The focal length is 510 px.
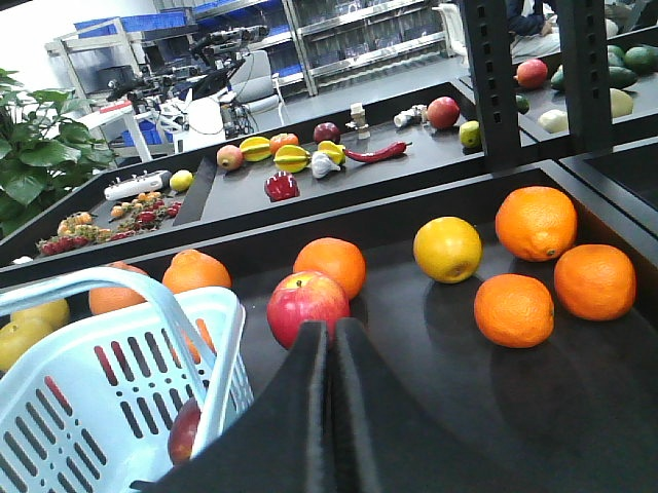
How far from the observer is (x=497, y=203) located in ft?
2.519

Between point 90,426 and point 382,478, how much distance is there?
0.502 m

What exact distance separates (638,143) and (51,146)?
232.2cm

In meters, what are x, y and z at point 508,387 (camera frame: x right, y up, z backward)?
(0.165, -0.139, -0.466)

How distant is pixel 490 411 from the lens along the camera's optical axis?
44.7cm

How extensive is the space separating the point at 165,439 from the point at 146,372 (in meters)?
0.072

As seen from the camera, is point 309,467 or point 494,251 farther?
point 494,251

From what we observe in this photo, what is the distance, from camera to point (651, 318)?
0.484 m

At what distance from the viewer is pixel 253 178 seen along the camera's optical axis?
1.379 meters

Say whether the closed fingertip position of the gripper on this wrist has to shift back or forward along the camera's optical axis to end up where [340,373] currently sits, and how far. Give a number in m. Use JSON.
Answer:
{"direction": "back", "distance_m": 0.025}

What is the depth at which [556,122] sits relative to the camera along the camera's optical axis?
892 millimetres

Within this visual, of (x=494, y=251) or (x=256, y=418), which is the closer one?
(x=256, y=418)

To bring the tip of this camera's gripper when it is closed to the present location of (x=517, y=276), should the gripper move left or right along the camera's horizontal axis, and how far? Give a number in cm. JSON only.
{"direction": "right", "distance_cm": 18.9}

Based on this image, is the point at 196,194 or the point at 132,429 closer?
the point at 132,429

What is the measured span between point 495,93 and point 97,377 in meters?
0.614

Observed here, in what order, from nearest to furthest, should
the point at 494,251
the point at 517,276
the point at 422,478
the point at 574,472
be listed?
the point at 422,478
the point at 574,472
the point at 517,276
the point at 494,251

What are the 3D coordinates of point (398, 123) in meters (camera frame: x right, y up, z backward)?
(0.200, 0.304, -1.411)

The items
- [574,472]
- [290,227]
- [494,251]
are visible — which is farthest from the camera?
[290,227]

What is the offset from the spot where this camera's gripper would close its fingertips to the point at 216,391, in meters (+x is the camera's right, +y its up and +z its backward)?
(-0.070, -0.072, -0.212)

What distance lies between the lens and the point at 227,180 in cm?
143.4

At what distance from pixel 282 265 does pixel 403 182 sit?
25.2 cm

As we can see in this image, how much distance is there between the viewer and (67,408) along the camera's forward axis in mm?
467

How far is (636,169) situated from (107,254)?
2.914 feet

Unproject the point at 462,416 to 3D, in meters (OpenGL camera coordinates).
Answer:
(0.119, -0.160, -0.451)

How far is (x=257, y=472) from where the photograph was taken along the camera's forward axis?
6.2cm

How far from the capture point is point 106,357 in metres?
0.488

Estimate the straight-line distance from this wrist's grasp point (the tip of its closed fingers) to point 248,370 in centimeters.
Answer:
51.1
